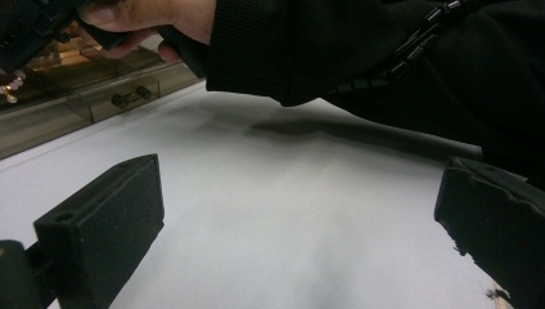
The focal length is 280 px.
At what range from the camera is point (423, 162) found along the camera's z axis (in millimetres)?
270

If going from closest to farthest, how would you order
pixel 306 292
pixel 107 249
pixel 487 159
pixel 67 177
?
pixel 107 249
pixel 306 292
pixel 67 177
pixel 487 159

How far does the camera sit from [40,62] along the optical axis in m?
0.275

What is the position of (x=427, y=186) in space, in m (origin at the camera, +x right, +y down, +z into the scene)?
(0.134, 0.027, 0.241)

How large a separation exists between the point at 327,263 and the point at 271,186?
0.070 metres

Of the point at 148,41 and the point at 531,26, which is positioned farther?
the point at 148,41

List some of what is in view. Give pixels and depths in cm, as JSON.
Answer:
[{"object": "box", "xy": [63, 77], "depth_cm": 28.2}]

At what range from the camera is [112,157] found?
0.692ft

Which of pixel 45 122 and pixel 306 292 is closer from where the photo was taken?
pixel 306 292

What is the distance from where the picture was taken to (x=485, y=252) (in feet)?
0.234

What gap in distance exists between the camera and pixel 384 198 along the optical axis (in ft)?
0.723

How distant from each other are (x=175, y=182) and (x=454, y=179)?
17.3 cm

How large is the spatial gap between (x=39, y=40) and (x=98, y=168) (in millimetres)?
92

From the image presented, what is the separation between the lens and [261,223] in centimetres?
18.4

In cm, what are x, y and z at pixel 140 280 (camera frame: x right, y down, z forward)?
(-6.8, 6.4, 14.3)

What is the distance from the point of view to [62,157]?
20.2cm

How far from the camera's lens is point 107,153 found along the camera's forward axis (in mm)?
212

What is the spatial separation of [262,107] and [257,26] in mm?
126
